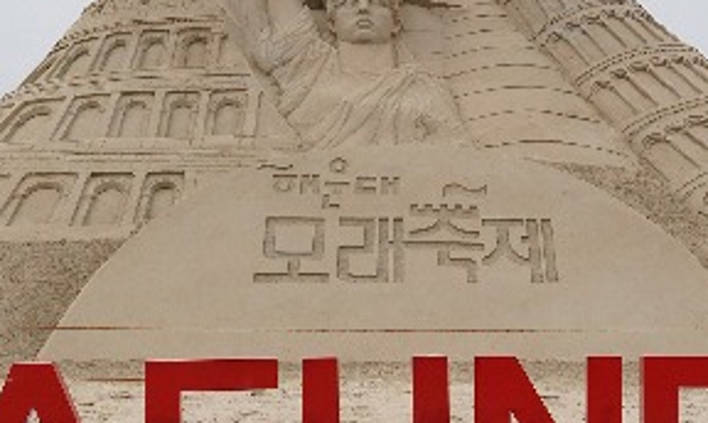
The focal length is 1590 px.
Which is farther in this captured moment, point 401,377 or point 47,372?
point 401,377

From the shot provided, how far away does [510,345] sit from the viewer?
16.9 metres

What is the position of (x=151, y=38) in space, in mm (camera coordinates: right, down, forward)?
(-2775, -2375, 21723)

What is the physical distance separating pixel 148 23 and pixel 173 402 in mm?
13457

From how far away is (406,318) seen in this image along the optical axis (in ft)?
56.3

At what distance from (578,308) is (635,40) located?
606 centimetres

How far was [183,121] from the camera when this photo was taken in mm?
20460

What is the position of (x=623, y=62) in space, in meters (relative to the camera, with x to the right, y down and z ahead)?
(3.68, -2.03, 21.52)

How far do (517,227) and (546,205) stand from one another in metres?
0.47

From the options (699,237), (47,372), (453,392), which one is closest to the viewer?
(47,372)

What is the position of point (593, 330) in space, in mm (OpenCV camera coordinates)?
(2562, 1273, 16936)

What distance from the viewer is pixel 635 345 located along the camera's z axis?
1674 centimetres

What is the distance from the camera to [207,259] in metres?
17.6

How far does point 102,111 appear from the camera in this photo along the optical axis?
20.7 metres

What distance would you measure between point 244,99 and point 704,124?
19.6ft

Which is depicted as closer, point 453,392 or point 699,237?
point 453,392

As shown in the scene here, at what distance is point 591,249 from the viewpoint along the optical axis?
58.4 ft

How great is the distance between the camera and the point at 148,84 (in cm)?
2088

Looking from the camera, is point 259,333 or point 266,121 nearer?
point 259,333

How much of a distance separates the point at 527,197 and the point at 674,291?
213 centimetres

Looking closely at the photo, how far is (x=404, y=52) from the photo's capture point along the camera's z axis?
22.0 meters

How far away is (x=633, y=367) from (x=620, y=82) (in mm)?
5799

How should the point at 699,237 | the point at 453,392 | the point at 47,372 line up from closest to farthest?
1. the point at 47,372
2. the point at 453,392
3. the point at 699,237
